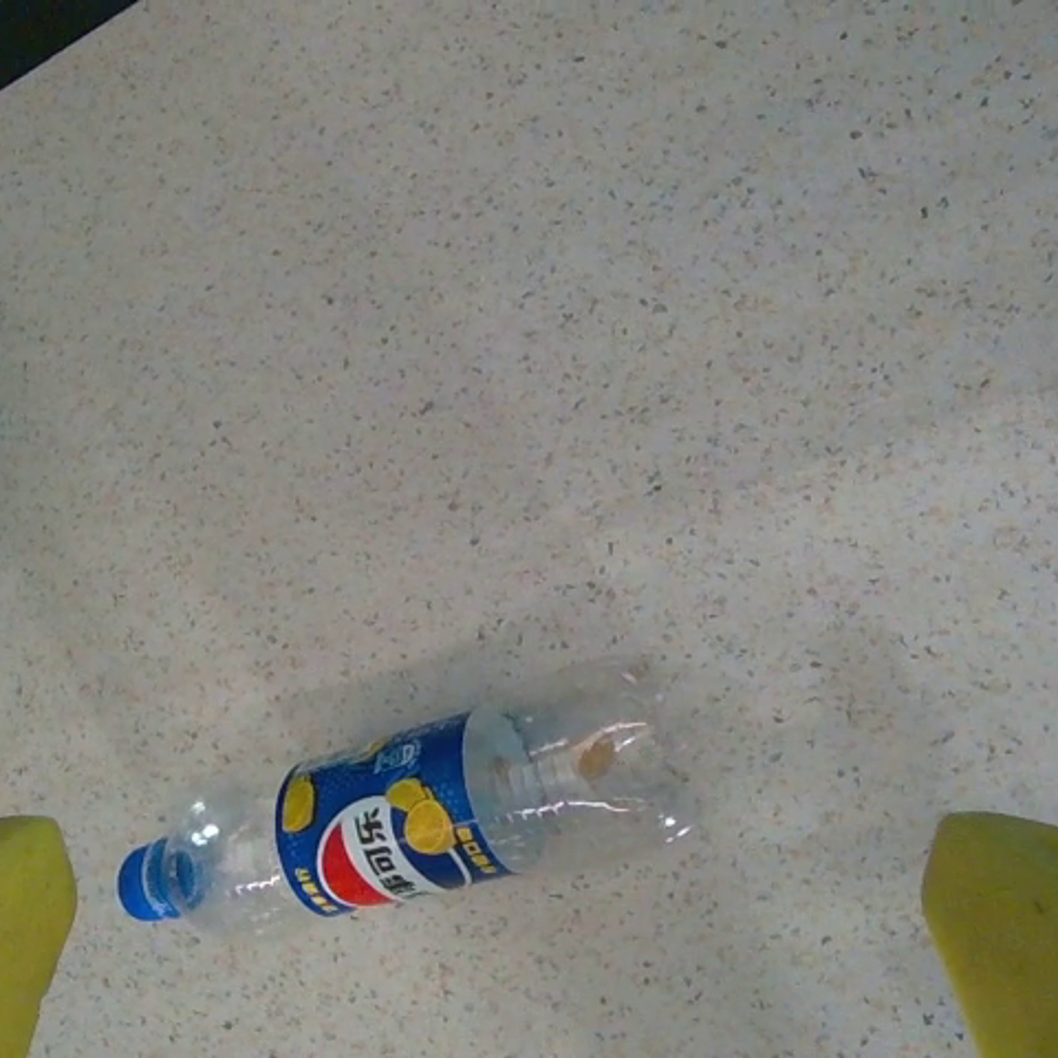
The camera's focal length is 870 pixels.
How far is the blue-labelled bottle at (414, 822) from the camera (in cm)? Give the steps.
Actual size ≈ 21.9 cm
Opposite edges: (132, 915), (662, 741)
Size in pixels = √((662 - 132)² + (915 - 741)²) = 558 px
Depth = focal length · actual size / size in pixels = 870 · 21.9 / 558 = 34.1 cm
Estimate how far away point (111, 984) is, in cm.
38.3
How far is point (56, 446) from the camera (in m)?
0.441
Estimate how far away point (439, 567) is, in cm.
34.8
